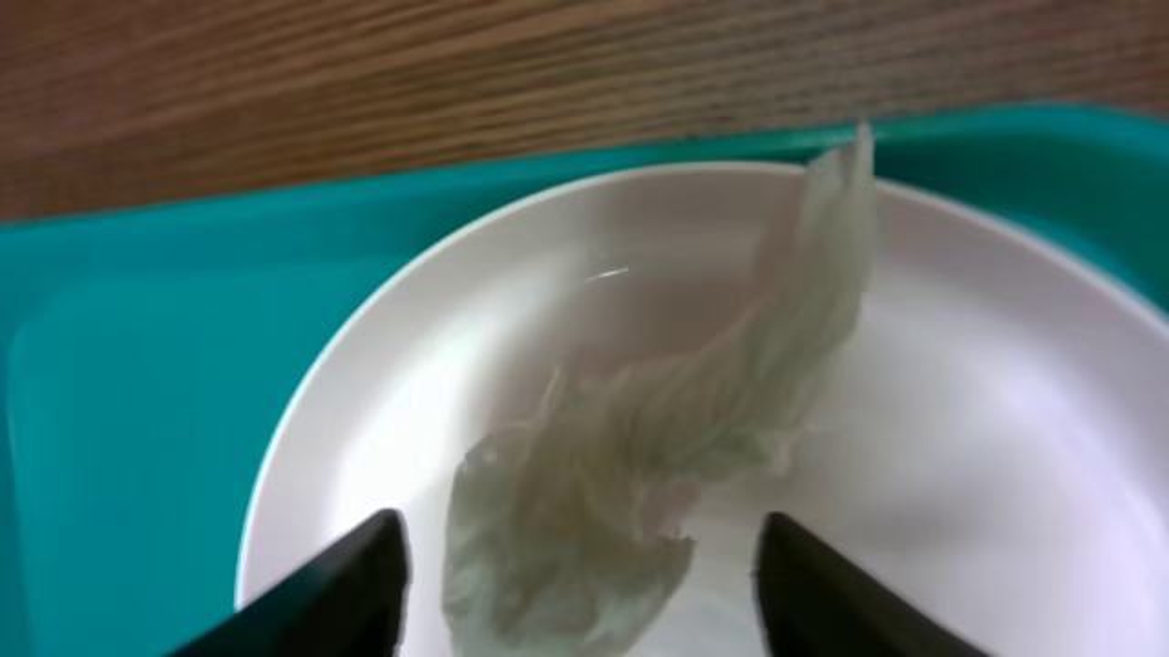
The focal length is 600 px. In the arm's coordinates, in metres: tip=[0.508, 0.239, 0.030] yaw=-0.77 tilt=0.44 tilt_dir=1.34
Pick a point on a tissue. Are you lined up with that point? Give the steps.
Tissue: pixel (638, 455)
Going straight down, the gripper lands at: (600, 505)
Error right in the picture ≈ 0.007 m
Error up in the picture ≈ 0.010 m
Picture right, in the arm's axes = (cos(yaw), sin(yaw)) = (cos(-0.77), sin(-0.77)) = (0.718, -0.696)
Picture up, in the arm's axes = (-sin(yaw), cos(yaw)) = (0.696, 0.718)
Move = error right * picture right + error up * picture up = 0.007 * (0.718, -0.696) + 0.010 * (0.696, 0.718) = (0.012, 0.002) m
Goal = tip + move = (0.508, 0.239) + (0.012, 0.002) = (0.520, 0.241) m
Length of the move = sqrt(0.012^2 + 0.002^2) = 0.012 m
Lined up (within 0.02 m)? 0.012 < 0.02, so yes
